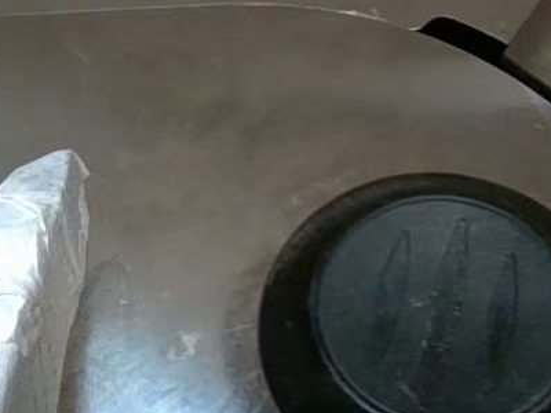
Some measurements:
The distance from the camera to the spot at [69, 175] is 4.5 inches.
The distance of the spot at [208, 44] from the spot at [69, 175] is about 1.8 inches.
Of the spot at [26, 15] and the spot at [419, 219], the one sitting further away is the spot at [26, 15].
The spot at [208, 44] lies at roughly 6.0 inches from the camera.
